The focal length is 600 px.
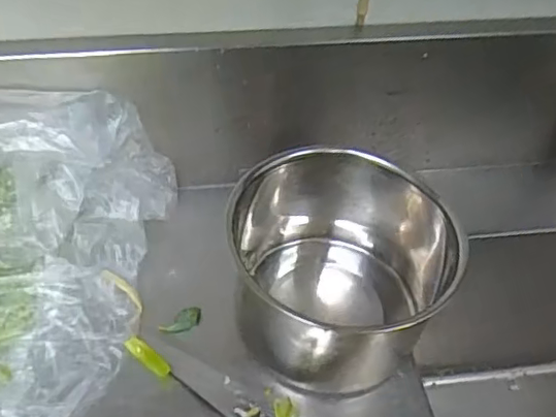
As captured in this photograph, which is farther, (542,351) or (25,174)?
(542,351)

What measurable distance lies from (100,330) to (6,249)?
0.10 metres

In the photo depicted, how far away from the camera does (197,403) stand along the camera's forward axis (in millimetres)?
469

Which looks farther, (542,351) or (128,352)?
(542,351)

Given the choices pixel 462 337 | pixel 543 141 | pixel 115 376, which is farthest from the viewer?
pixel 462 337

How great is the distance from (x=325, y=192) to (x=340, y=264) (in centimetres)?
7.5

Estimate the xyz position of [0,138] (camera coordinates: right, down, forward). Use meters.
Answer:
(-0.219, -0.055, 0.463)

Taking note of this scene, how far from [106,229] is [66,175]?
0.06 metres

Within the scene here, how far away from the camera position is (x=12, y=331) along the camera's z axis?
471mm

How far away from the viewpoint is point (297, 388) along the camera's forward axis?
0.49 metres

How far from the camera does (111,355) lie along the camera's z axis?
1.596ft

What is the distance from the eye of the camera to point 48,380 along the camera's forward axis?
0.47 m

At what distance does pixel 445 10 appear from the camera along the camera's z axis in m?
0.68

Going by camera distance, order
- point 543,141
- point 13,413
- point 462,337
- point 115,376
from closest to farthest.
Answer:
point 13,413
point 115,376
point 543,141
point 462,337

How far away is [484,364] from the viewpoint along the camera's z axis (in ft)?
2.75

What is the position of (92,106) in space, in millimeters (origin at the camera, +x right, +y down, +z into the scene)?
(-156, -85, 497)

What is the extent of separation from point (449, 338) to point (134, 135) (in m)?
0.52

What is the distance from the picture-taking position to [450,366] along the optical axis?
831 mm

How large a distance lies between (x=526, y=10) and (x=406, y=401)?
40.7 centimetres

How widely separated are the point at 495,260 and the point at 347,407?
1.378ft

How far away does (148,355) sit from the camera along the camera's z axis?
489 millimetres

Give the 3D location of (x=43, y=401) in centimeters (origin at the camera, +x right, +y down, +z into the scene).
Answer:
(-18.0, 14.8, 45.1)

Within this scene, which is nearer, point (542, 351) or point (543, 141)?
point (543, 141)
